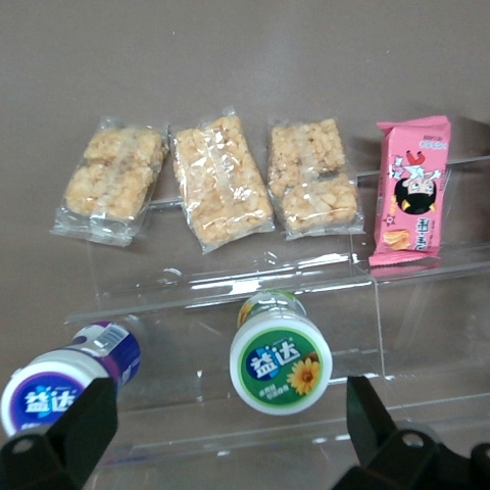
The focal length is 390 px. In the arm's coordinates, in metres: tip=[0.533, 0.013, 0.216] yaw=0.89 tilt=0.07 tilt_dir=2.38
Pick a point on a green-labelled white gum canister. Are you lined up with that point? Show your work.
Green-labelled white gum canister: pixel (280, 353)
Going straight down, the gripper lands at: (241, 337)
Offset right in the picture: about 0.021 m
Offset up in the picture: about -0.008 m
Picture right, in the arm's axes = (cos(yaw), sin(yaw)) = (cos(0.89), sin(0.89)) = (0.629, 0.777)
Picture up, in the arm's axes = (-sin(yaw), cos(yaw)) = (-0.777, 0.629)
Move = offset right * picture right + offset up * picture up = 0.021 * (0.629, 0.777) + (-0.008) * (-0.777, 0.629) = (0.019, 0.011) m
Goal = tip + move = (0.533, 0.013) + (0.019, 0.011) = (0.552, 0.024) m
Distance to move = sqrt(0.019^2 + 0.011^2) = 0.022 m
Lined up (within 0.02 m)? 0.022 >= 0.02, so no
